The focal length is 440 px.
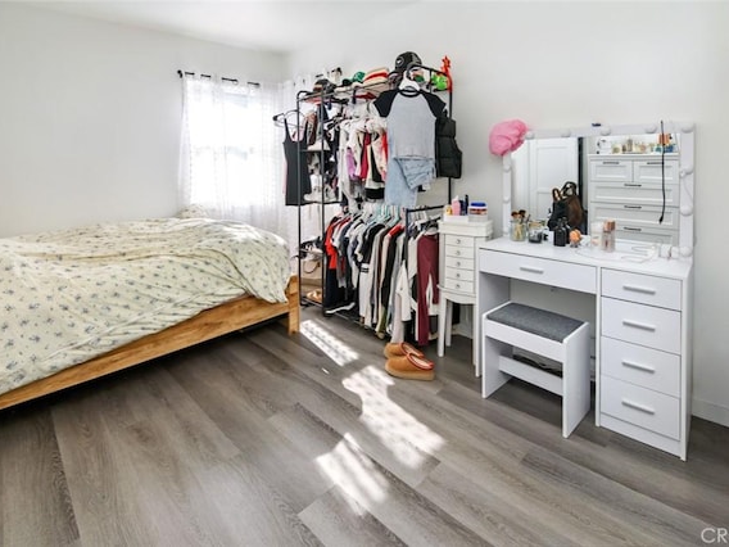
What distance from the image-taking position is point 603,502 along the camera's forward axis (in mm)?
1647

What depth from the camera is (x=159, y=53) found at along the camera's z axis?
407 cm

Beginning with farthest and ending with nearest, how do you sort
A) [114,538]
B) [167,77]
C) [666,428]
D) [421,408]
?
[167,77] → [421,408] → [666,428] → [114,538]

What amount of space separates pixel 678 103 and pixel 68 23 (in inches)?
172

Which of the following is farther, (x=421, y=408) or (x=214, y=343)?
(x=214, y=343)

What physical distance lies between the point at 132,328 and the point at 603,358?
7.99ft

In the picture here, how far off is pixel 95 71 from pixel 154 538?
3.80 metres

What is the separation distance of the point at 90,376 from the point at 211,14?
2963 mm

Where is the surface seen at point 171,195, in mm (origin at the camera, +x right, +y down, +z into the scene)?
(-1885, -757, 4320)

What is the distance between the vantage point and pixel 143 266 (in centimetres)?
259

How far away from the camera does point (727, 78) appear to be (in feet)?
6.51

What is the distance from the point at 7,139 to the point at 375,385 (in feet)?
11.3

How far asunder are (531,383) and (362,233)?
1540 mm

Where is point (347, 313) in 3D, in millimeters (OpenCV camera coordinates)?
(-144, 337, 3680)

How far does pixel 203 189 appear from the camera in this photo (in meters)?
4.42

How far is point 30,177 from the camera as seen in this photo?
3.58 meters

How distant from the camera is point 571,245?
2.44 meters

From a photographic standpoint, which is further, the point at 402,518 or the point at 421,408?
the point at 421,408

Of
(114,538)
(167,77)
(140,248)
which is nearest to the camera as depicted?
(114,538)

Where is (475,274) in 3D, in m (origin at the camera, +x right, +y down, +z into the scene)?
(0.68, 0.00, 2.70)

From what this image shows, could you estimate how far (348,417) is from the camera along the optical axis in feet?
7.42

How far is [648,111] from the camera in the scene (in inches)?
87.8
